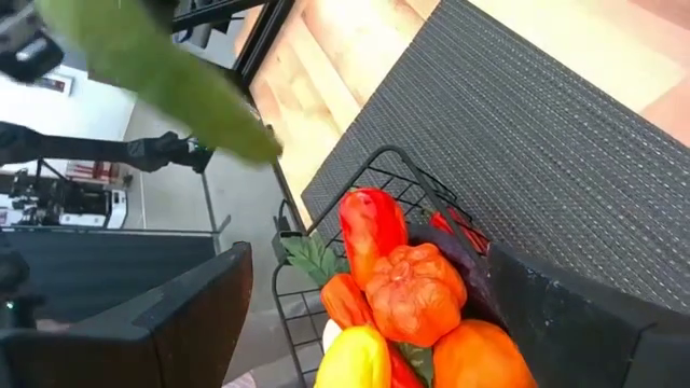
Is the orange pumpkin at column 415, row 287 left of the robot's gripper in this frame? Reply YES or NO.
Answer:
NO.
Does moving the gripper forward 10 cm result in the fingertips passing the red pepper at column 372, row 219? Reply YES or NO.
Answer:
NO.
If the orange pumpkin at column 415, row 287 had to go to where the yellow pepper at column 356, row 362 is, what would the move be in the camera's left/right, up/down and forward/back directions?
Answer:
4.4 cm to the left / 5.3 cm down / 0.6 cm back.
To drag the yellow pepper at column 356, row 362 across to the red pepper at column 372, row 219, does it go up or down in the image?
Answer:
Up.
